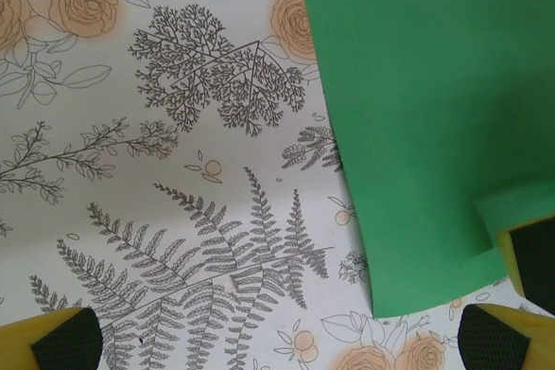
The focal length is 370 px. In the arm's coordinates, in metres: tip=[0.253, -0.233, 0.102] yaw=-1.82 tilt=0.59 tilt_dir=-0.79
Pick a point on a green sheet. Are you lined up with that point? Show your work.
Green sheet: at (443, 65)
Spot straight below the gripper: (218, 267)
Gap right in the picture ~ 0.135 m
Gap up in the picture ~ 0.111 m
Picture right, in the arm's axes = (cos(yaw), sin(yaw)) = (cos(-1.82), sin(-1.82)) = (-0.247, -0.969)
Picture up, in the arm's axes = (-sin(yaw), cos(yaw)) = (0.969, -0.247)
Move = gap right * picture right + gap up * picture up = 0.135 * (-0.247, -0.969) + 0.111 * (0.969, -0.247) = (0.074, -0.158) m
New position = tip + move = (0.253, -0.233) + (0.074, -0.158) = (0.327, -0.391) m
Distance to move = sqrt(0.074**2 + (-0.158)**2) = 0.174 m
Lined up (within 0.02 m)? 0.174 >= 0.02, so no
